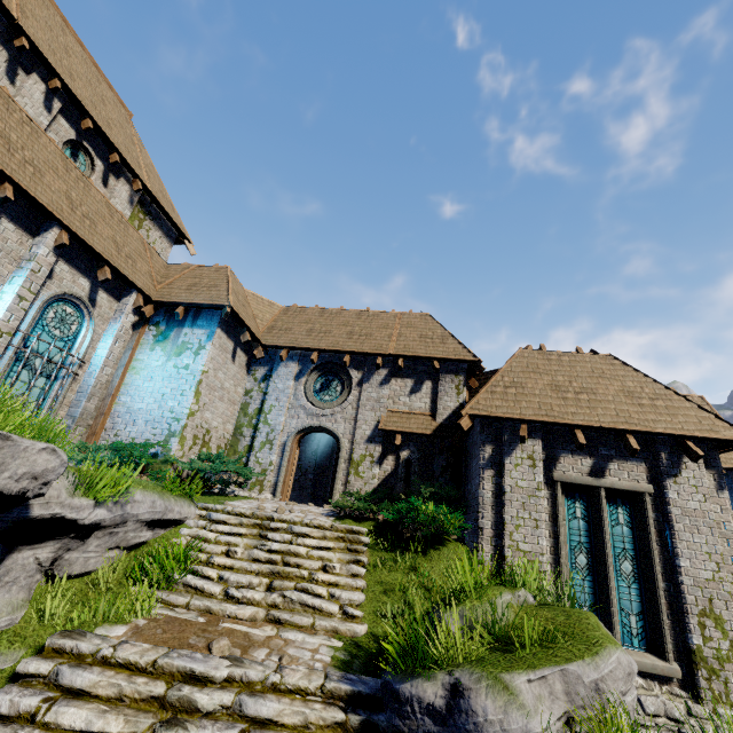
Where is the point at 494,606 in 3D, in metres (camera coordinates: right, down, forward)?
(1.68, 3.15, 4.82)

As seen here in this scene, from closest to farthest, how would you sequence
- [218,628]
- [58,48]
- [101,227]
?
1. [218,628]
2. [101,227]
3. [58,48]

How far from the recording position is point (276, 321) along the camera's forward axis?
673 inches

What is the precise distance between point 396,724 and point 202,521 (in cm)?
640

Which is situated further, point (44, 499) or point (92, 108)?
point (92, 108)

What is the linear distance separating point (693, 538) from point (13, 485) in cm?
1294

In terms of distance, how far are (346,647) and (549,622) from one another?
3.30 metres

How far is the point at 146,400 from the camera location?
39.7 ft

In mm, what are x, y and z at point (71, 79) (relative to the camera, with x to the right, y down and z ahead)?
(-10624, -10336, 13203)

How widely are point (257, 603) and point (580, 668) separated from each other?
17.5 feet

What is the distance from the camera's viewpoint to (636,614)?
27.7ft

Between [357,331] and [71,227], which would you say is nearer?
[71,227]

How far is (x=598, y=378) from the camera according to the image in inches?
447

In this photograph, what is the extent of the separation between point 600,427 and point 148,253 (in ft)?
55.5

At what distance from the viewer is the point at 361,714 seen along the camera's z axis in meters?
4.73

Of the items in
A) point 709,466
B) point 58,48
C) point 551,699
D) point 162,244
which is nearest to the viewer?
point 551,699

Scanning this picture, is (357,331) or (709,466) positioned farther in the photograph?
(357,331)

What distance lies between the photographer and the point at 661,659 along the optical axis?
7.98 m

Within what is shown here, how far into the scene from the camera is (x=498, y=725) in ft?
12.3

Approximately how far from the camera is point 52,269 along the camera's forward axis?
33.2 ft

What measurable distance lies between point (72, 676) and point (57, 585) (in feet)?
6.23

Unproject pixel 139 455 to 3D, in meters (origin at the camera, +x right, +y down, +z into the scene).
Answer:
(-6.31, 2.47, 10.18)

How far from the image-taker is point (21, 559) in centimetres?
569
